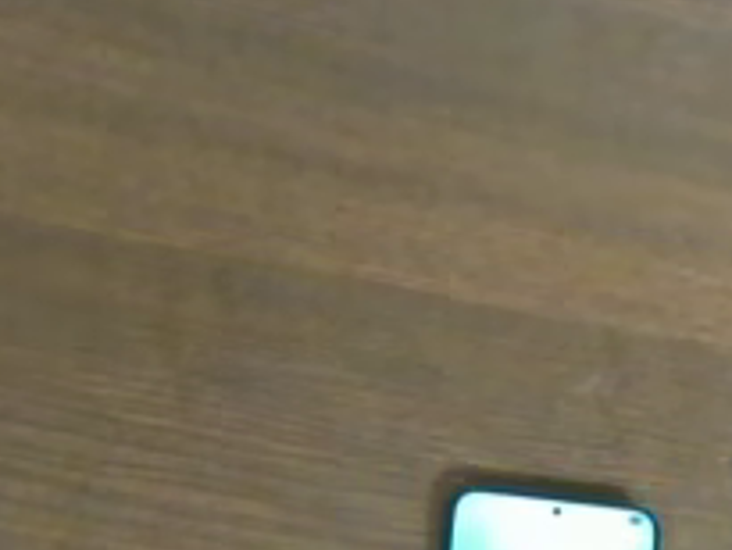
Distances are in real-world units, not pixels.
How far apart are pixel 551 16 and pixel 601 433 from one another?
0.16 meters

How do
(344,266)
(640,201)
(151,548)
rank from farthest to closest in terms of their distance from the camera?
(640,201) > (344,266) > (151,548)

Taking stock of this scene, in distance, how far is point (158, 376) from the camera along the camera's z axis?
393 millimetres

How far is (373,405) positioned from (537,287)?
7.6cm

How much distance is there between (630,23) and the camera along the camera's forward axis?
1.504ft

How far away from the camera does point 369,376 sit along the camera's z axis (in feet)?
1.33

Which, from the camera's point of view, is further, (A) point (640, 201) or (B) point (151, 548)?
(A) point (640, 201)

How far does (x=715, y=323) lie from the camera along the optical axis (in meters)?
0.44

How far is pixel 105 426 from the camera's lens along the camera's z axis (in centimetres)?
38.5

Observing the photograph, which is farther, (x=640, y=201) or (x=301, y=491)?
(x=640, y=201)

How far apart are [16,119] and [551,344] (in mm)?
204

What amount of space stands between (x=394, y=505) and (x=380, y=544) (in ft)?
0.05

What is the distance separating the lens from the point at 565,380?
421 mm

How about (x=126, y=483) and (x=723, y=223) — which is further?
(x=723, y=223)

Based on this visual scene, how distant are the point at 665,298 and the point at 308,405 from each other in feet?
0.46

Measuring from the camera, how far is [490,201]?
43.1 centimetres

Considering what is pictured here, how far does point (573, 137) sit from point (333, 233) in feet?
0.33

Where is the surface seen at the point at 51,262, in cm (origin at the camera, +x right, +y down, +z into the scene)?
(-10.7, -0.4, 39.5)

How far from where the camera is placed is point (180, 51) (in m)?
0.42

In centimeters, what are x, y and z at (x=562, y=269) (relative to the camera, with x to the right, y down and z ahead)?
(7.2, -0.1, 43.0)

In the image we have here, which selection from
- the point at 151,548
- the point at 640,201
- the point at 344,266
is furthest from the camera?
the point at 640,201

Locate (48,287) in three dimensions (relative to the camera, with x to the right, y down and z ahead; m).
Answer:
(-0.108, 0.005, 0.393)

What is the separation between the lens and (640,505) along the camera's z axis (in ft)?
1.36
